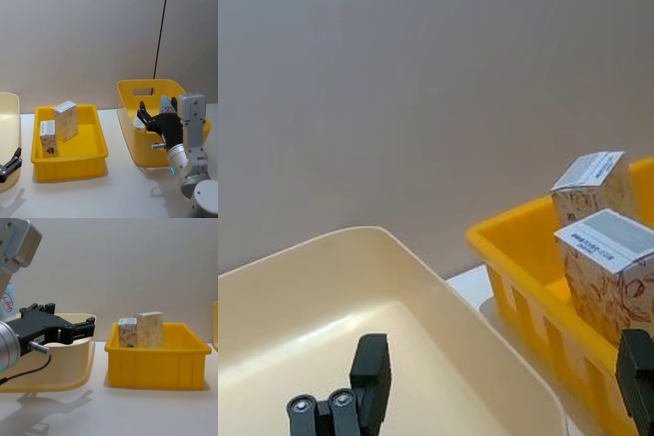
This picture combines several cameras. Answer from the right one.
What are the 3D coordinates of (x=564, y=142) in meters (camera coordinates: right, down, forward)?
(0.121, -0.070, 0.512)

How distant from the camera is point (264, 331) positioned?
0.462m

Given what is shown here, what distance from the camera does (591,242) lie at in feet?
0.884

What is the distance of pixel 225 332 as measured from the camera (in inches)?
17.84

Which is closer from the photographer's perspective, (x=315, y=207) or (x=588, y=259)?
(x=588, y=259)

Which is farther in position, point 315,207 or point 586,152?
point 586,152

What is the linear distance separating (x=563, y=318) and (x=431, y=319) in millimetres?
132

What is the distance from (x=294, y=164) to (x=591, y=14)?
28.5cm

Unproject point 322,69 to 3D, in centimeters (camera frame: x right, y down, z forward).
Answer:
(-8.5, -11.2, 43.5)

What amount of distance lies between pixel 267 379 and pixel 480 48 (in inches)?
12.42

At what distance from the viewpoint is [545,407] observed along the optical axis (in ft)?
0.761

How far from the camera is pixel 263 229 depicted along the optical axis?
0.456 m

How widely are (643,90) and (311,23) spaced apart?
30.6 centimetres

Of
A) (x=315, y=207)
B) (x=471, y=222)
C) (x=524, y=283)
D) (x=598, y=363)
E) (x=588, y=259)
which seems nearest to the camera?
(x=598, y=363)

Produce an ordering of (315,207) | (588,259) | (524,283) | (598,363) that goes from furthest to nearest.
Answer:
(315,207), (524,283), (588,259), (598,363)

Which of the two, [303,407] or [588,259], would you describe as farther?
[588,259]

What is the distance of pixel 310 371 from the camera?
43.1 cm

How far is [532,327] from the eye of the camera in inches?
13.82

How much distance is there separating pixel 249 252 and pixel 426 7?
0.240 m

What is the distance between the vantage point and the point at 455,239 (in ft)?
1.669

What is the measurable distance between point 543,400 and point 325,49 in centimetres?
31.4

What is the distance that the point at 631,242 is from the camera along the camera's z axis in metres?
0.255

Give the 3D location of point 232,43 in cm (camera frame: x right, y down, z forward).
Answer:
(-14.4, -12.4, 41.3)
